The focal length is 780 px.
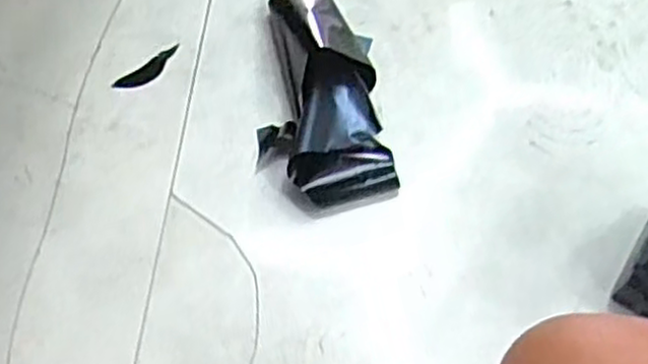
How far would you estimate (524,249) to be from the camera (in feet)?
2.469

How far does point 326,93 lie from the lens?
2.568 ft

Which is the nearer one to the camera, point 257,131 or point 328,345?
point 328,345

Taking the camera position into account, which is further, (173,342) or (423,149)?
(423,149)

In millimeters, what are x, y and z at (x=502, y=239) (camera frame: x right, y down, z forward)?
(171, 56, 761)

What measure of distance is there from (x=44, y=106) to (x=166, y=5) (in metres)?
0.177

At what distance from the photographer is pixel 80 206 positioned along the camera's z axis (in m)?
0.758

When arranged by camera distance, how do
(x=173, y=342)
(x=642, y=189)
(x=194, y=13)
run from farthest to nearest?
(x=194, y=13), (x=642, y=189), (x=173, y=342)

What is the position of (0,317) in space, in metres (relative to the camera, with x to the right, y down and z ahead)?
(-0.301, 0.126, 0.704)

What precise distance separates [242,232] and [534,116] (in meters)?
0.328

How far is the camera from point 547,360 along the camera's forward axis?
1.190ft

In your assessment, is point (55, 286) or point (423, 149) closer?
point (55, 286)

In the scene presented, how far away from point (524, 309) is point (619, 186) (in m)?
0.160

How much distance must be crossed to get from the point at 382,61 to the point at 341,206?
0.182 metres

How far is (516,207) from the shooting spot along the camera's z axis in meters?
0.775

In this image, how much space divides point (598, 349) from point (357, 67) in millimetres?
492

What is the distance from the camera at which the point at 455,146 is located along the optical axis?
0.805 m

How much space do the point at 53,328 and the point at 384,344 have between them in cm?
30.7

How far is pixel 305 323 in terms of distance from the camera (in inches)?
28.14

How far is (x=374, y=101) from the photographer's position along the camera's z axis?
0.825 m

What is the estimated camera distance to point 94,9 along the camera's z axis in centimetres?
85.9

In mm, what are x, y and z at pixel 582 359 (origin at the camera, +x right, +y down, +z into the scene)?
(114, 79, 352)

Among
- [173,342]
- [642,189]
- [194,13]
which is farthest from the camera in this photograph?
[194,13]
